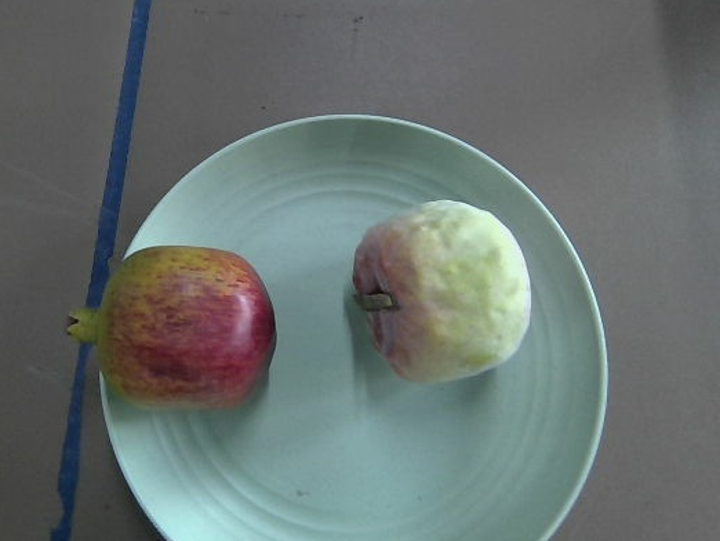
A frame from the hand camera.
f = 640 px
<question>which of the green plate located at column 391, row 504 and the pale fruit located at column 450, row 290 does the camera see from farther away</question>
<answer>green plate</answer>
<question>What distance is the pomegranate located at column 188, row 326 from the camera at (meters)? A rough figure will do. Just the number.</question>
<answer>0.25</answer>
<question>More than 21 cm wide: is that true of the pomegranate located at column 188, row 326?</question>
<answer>No.</answer>
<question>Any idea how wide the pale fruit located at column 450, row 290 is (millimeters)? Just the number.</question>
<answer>71</answer>
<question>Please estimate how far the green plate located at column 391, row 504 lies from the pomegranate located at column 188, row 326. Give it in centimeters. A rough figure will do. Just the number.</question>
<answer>13</answer>
